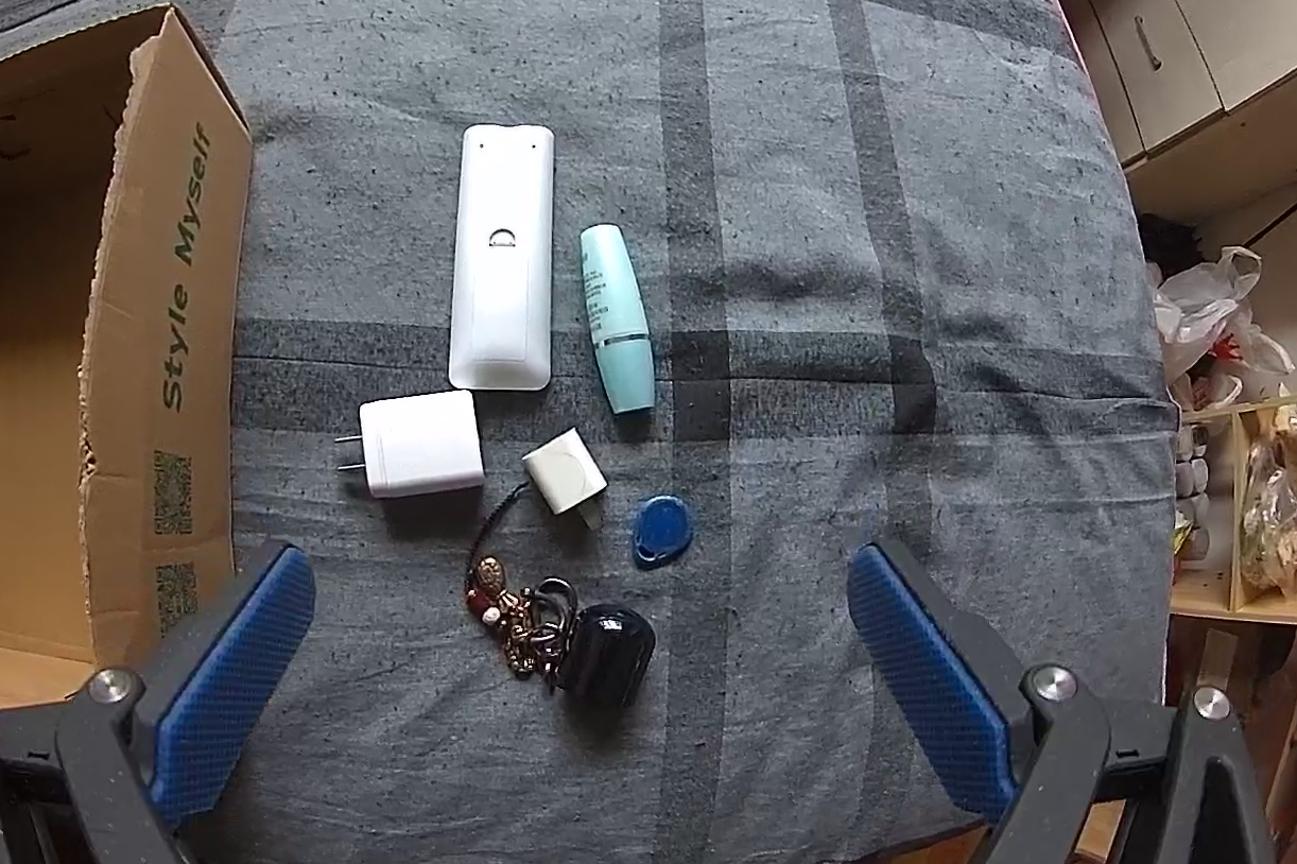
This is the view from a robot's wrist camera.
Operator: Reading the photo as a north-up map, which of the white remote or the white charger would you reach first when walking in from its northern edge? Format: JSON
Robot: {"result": "the white remote"}
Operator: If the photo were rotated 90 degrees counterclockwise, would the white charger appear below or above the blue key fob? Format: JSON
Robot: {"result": "below"}
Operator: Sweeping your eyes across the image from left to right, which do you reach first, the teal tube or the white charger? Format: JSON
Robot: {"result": "the white charger"}
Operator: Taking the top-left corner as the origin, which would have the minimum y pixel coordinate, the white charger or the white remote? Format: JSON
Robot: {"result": "the white remote"}
